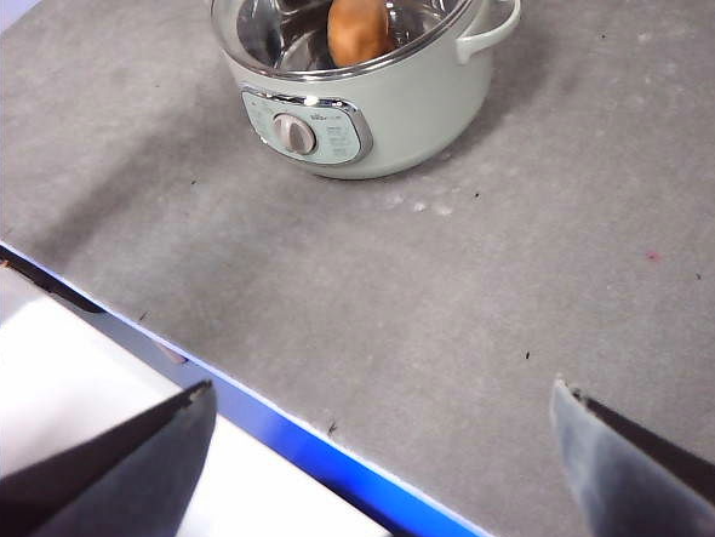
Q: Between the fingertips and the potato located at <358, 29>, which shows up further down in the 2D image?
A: The fingertips.
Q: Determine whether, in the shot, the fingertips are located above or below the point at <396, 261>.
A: Below.
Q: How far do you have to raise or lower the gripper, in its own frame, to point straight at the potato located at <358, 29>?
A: Up by 0.112 meters.
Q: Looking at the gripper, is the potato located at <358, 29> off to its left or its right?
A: Left.
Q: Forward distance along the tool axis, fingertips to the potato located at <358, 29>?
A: About 0.431 meters.
